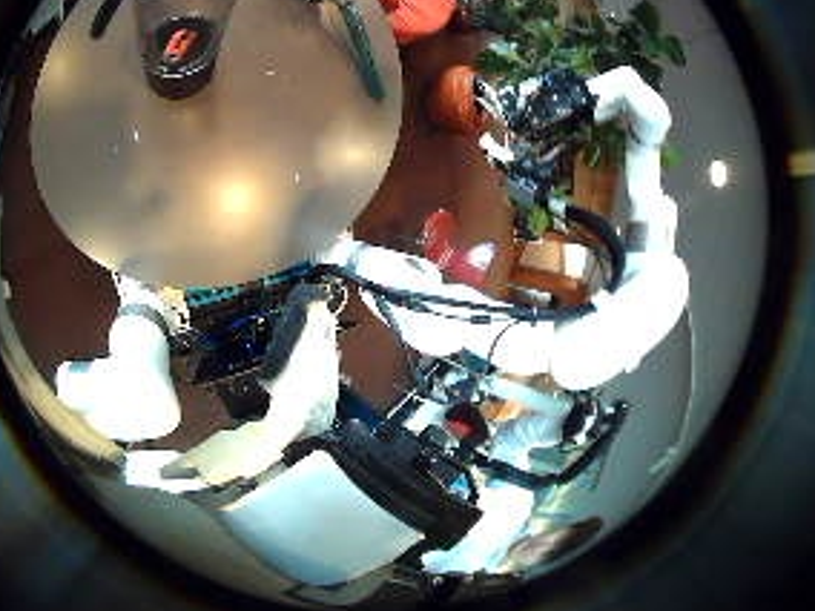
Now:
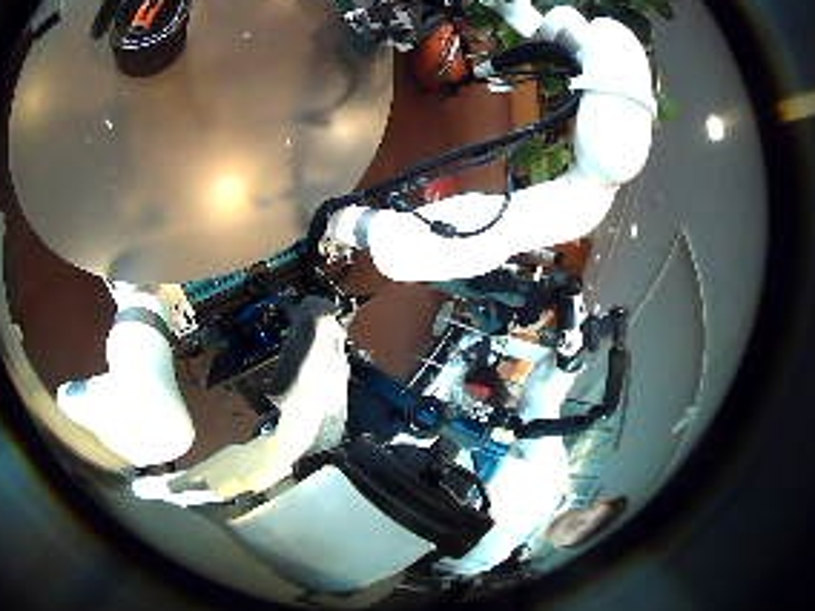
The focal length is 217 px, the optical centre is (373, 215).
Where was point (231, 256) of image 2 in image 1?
[232, 269]
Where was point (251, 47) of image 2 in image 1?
[273, 80]
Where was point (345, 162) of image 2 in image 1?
[349, 195]
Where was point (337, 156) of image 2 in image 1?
[342, 189]
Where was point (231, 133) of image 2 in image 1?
[247, 158]
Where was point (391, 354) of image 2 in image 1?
[372, 381]
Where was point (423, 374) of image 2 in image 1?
[402, 407]
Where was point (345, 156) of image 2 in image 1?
[350, 190]
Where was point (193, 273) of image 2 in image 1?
[195, 280]
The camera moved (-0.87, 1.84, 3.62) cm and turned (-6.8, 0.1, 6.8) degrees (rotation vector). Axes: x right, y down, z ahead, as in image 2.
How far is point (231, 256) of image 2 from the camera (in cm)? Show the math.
Match in image 1: (232, 269)
Lens distortion: too large to triangulate
Estimated depth ≈ 31.9 cm
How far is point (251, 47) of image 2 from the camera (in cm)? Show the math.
Match in image 1: (273, 80)
Lens distortion: too large to triangulate
Estimated depth ≈ 28.1 cm
